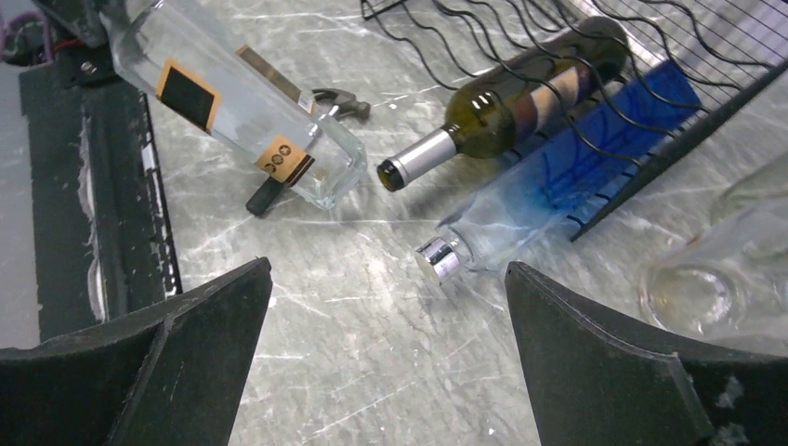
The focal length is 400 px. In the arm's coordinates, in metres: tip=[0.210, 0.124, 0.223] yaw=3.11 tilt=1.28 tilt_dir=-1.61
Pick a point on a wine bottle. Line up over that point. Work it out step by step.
Wine bottle: pixel (502, 107)
Going straight down, the gripper lands at: (391, 344)
Gap right in the image ≈ 0.097 m
Gap up in the image ≈ 0.194 m
Image right, in the arm's axes = (cos(yaw), sin(yaw)) = (cos(3.11), sin(3.11)) = (-1.000, 0.032)
Image up, in the arm's axes = (-sin(yaw), cos(yaw)) = (-0.032, -1.000)
Move = gap right × image right + gap up × image up = 0.097 × (-1.000, 0.032) + 0.194 × (-0.032, -1.000) = (-0.103, -0.191) m
Target = tip + move = (0.210, 0.124) + (-0.103, -0.191) = (0.107, -0.067) m
Length of the move = √((-0.103)² + (-0.191)²) = 0.217 m
Lined up before moving (within 0.02 m)? 0.217 ≥ 0.02, so no
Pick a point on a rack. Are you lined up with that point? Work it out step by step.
Rack: pixel (720, 36)
Going straight down, the gripper lands at: (391, 344)
Gap right in the image ≈ 0.299 m
Gap up in the image ≈ 0.261 m
Image right, in the arm's axes = (cos(yaw), sin(yaw)) = (cos(3.11), sin(3.11)) = (-1.000, 0.032)
Image up, in the arm's axes = (-sin(yaw), cos(yaw)) = (-0.032, -1.000)
Move = gap right × image right + gap up × image up = 0.299 × (-1.000, 0.032) + 0.261 × (-0.032, -1.000) = (-0.307, -0.251) m
Target = tip + move = (0.210, 0.124) + (-0.307, -0.251) = (-0.097, -0.127) m
Length of the move = √((-0.307)² + (-0.251)²) = 0.397 m
Lined up (within 0.02 m)? 0.397 ≥ 0.02, so no
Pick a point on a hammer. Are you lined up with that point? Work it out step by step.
Hammer: pixel (346, 107)
Going straight down, the gripper lands at: (391, 344)
Gap right in the image ≈ -0.053 m
Gap up in the image ≈ 0.247 m
Image right, in the arm's axes = (cos(yaw), sin(yaw)) = (cos(3.11), sin(3.11)) = (-1.000, 0.032)
Image up, in the arm's axes = (-sin(yaw), cos(yaw)) = (-0.032, -1.000)
Move = gap right × image right + gap up × image up = -0.053 × (-1.000, 0.032) + 0.247 × (-0.032, -1.000) = (0.045, -0.249) m
Target = tip + move = (0.210, 0.124) + (0.045, -0.249) = (0.255, -0.125) m
Length of the move = √(0.045² + (-0.249)²) = 0.253 m
Lined up (within 0.02 m)? 0.253 ≥ 0.02, so no
